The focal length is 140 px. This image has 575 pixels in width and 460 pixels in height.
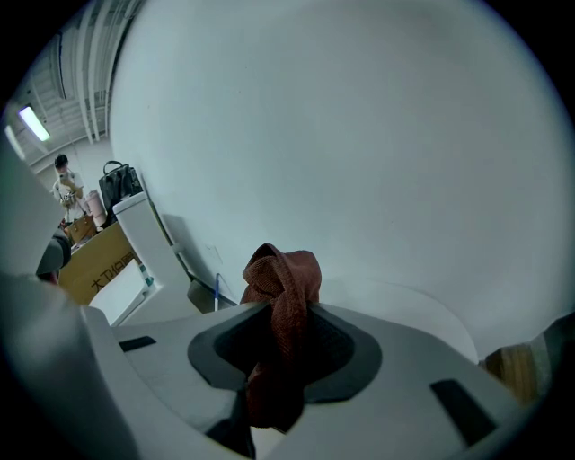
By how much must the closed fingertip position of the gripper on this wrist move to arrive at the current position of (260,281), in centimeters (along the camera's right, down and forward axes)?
(-1.5, -1.2, 0.2)

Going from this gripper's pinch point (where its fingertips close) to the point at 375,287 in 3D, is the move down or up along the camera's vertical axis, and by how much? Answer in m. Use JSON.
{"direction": "down", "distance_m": 0.045}

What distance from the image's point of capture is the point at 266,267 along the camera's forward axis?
0.109 m

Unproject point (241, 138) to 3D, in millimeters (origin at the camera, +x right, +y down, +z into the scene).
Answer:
(-76, -157, 192)

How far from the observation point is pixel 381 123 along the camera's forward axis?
10.6 centimetres

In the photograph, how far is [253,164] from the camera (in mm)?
207

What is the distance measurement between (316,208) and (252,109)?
0.183 meters

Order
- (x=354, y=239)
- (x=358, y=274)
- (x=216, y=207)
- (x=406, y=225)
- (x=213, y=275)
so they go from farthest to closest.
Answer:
(x=213, y=275) → (x=216, y=207) → (x=358, y=274) → (x=354, y=239) → (x=406, y=225)

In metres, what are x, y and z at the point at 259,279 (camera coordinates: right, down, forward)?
(-0.024, 0.039, 0.109)

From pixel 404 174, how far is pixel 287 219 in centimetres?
18.1

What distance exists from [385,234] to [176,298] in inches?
28.69

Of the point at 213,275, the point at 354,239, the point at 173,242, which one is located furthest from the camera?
the point at 173,242

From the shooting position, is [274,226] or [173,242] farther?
[173,242]

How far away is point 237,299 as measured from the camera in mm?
599

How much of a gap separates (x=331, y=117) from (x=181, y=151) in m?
0.377

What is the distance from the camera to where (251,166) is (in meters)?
0.211

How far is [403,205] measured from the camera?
0.442 ft

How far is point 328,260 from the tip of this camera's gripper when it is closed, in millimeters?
148

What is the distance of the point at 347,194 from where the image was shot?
16.6 cm

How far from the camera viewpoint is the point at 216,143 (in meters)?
0.219

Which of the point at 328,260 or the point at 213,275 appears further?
the point at 213,275

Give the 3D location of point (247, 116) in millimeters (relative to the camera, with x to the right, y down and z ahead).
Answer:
(-62, -182, 167)

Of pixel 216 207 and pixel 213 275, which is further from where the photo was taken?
pixel 213 275

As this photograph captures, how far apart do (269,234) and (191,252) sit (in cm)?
56.8

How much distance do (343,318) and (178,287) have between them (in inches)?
25.69

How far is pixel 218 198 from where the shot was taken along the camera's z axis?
29.1 cm

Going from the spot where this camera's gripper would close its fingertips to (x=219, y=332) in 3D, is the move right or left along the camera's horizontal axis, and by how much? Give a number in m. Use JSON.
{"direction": "left", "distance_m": 0.027}
